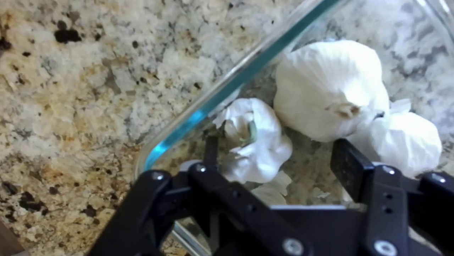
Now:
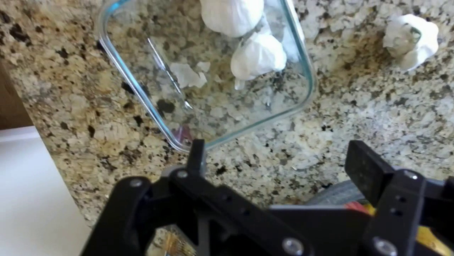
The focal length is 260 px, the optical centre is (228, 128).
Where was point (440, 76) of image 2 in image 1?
out of view
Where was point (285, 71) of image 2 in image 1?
hidden
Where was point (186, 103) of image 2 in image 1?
hidden
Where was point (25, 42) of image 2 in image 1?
[40, 211]
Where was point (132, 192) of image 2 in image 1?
on the gripper
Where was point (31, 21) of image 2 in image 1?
[42, 183]
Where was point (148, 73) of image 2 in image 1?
hidden
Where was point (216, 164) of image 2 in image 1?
out of view
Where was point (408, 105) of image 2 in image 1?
out of view
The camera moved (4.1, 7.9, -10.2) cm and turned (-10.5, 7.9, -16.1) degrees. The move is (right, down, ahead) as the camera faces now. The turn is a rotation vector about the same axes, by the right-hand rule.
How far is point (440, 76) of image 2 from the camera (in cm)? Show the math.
In image 1: out of view, so can't triangulate
Depth by eye: about 29.9 cm
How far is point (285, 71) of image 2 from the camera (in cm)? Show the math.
In image 1: hidden, so can't triangulate
Depth by eye: about 30.0 cm
